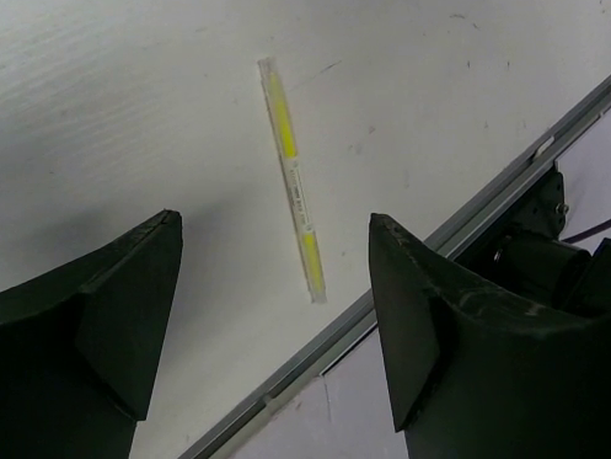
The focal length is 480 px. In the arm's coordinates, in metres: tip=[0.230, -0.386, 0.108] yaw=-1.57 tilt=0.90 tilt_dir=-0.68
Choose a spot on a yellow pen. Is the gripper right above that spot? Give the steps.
Yellow pen: at (271, 83)
Where the gripper would land: (154, 167)
Error right in the image ~ 0.063 m
Error up in the image ~ 0.037 m
Image right, in the arm's axes = (cos(yaw), sin(yaw)) = (cos(-1.57), sin(-1.57)) = (0.001, -1.000)
Image up, in the arm's axes = (-sin(yaw), cos(yaw)) = (1.000, 0.001)
Move = error right * image right + error up * image up = 0.063 * (0.001, -1.000) + 0.037 * (1.000, 0.001) = (0.037, -0.063) m
Target = tip + move = (0.230, -0.386) + (0.037, -0.063) = (0.267, -0.449) m
Length of the move = sqrt(0.037**2 + (-0.063)**2) = 0.073 m
Lined up (within 0.02 m)? 0.073 >= 0.02, so no
